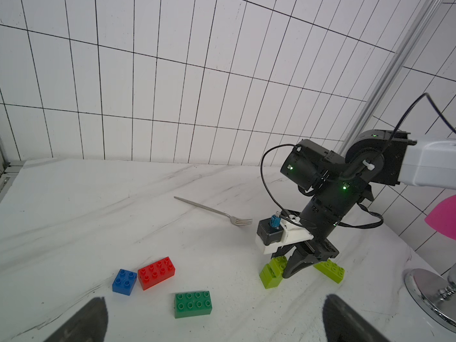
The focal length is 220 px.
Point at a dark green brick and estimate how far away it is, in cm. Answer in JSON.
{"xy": [193, 303], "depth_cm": 37.2}
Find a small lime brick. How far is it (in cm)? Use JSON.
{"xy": [271, 275], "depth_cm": 43.4}
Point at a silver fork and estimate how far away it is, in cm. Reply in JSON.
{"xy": [238, 221], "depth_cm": 56.8}
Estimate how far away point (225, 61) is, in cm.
61.6
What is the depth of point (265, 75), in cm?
67.3
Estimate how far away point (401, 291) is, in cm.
53.0
